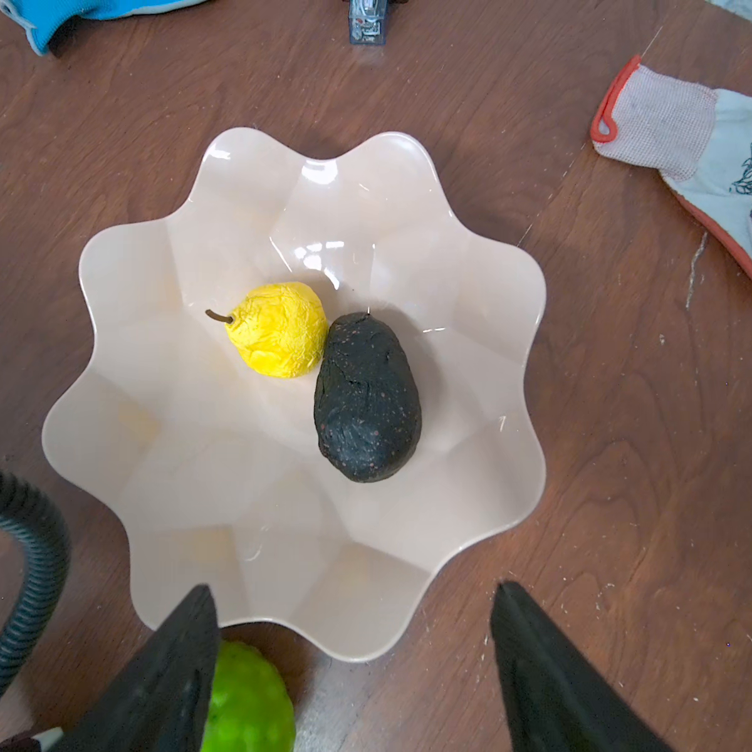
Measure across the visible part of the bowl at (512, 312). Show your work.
Real span ≈ 23.6 cm
Opposite edges: (264, 622), (346, 152)
Apparent span = sqrt((346 - 264)^2 + (622 - 152)^2) = 477 px
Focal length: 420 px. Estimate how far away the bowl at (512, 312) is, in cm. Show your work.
Depth = focal length * real span / apparent span = 420 * 23.6 / 477 = 20.8 cm
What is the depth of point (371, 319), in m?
0.238
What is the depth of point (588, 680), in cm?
6.7
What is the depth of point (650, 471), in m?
0.250
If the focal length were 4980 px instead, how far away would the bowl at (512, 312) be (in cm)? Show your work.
Depth = focal length * real span / apparent span = 4980 * 23.6 / 477 = 246.4 cm
